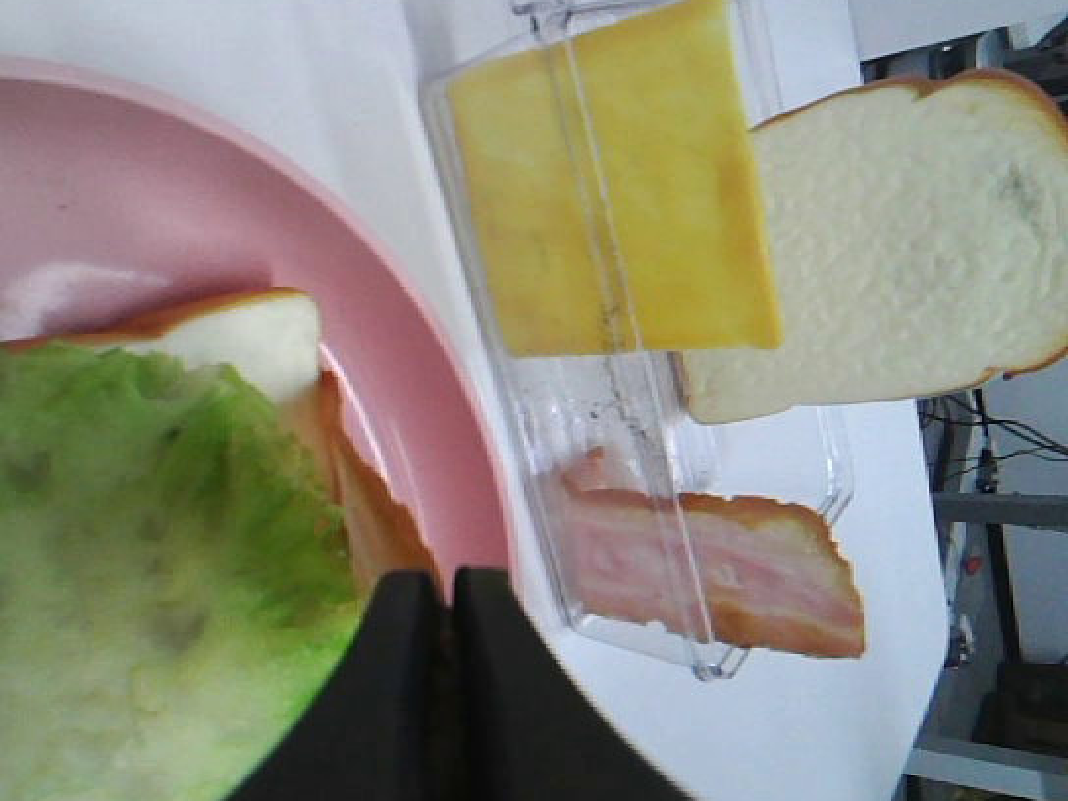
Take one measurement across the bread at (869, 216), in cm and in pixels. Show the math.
True size ≈ 9.9 cm
Opposite edges: (854, 92), (893, 397)
Size in the image = √((893 - 854)² + (397 - 92)²) = 307 px
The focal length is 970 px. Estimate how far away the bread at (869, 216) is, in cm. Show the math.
Depth = focal length × true size / size in the image = 970 × 9.9 / 307 = 31.3 cm
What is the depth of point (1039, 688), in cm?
336.2
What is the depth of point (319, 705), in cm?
8.6
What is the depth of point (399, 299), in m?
0.206
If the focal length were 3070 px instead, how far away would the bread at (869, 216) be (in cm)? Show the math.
Depth = focal length × true size / size in the image = 3070 × 9.9 / 307 = 99.0 cm
